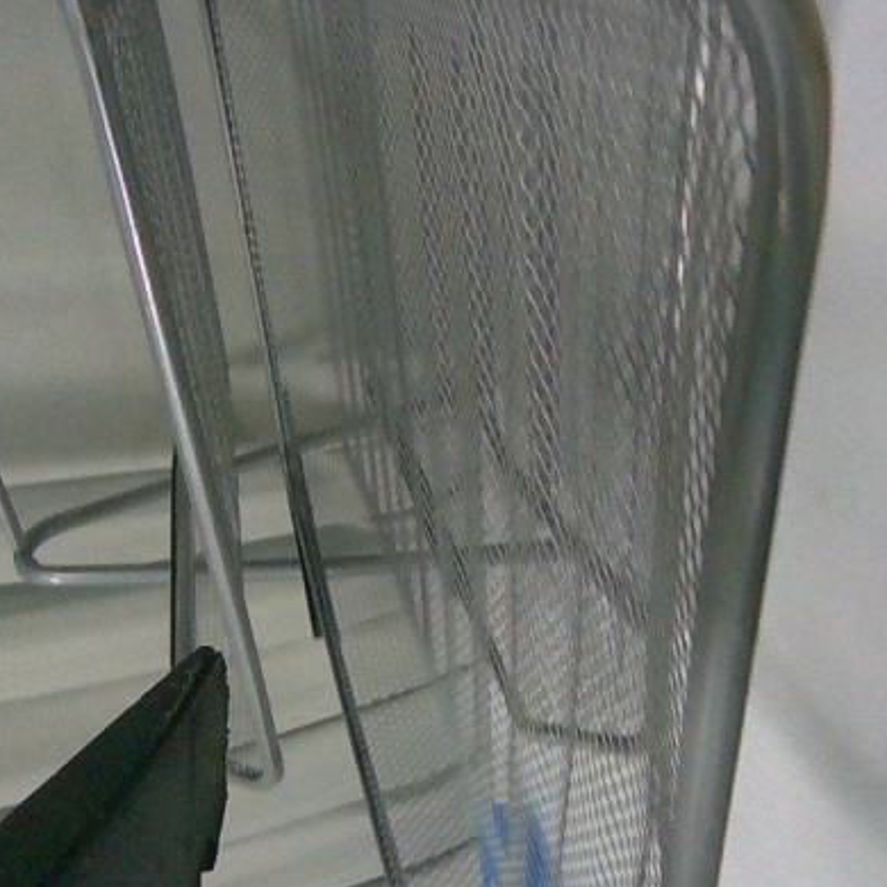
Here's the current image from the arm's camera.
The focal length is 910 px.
tool-frame move to the rack at pixel (740,346): Right: 2 cm / up: 3 cm / forward: 0 cm.
